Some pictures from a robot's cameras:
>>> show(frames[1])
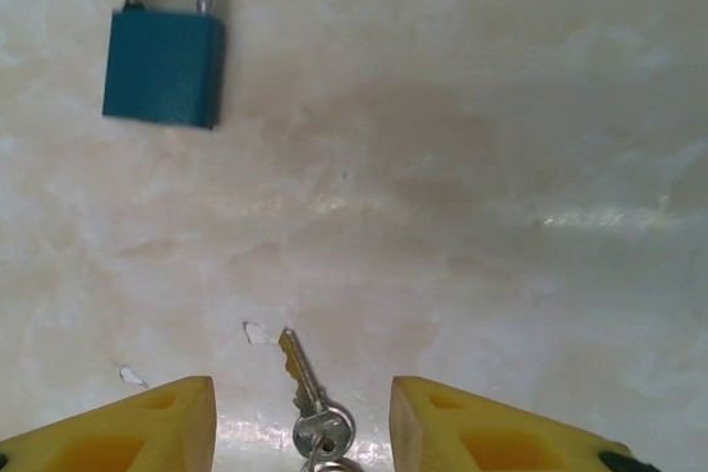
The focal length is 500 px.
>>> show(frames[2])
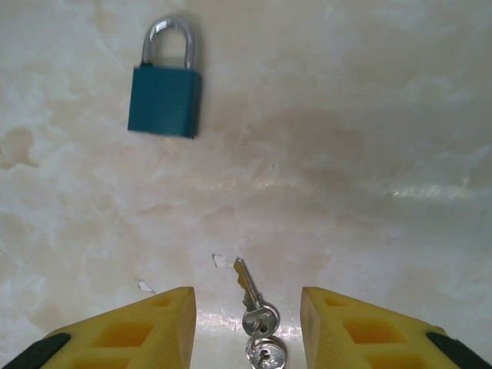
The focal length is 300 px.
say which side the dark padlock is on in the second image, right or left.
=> left
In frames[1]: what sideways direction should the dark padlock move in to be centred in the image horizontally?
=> right
